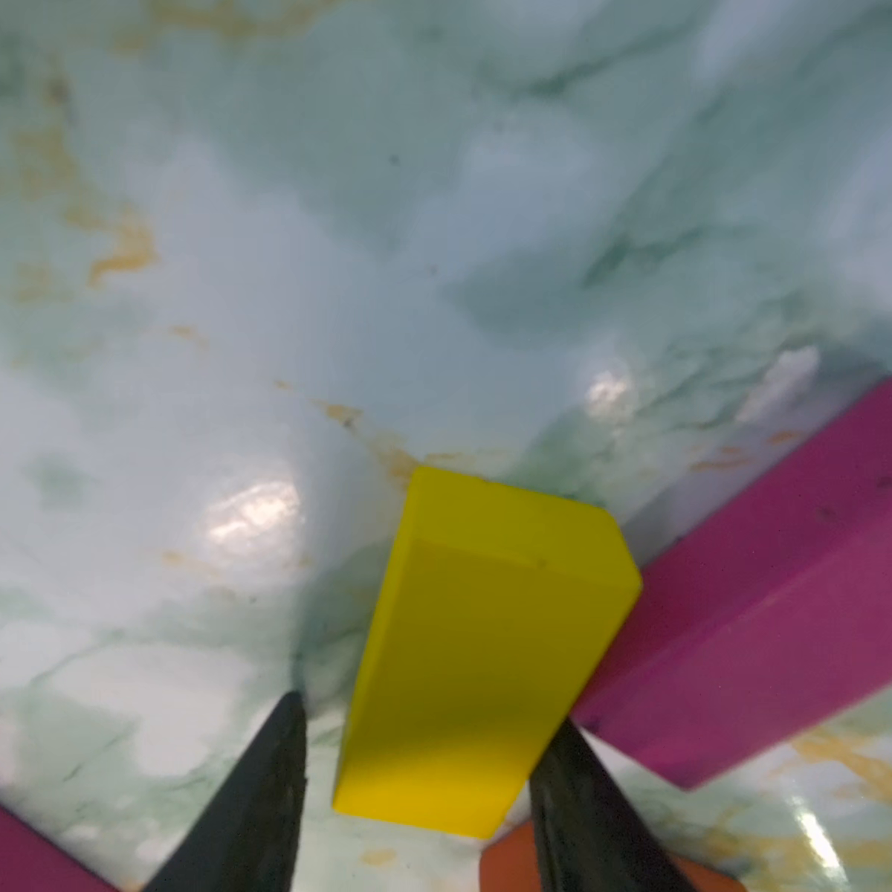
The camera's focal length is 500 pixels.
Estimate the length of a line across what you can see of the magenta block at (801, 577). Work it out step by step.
True size ≈ 3.2 cm
Edges: (748, 488), (871, 694)
Size in pixels = sqrt((871 - 748)^2 + (694 - 488)^2) = 240 px
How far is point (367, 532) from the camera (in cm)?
7.8
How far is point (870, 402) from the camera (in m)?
0.064
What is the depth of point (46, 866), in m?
0.121
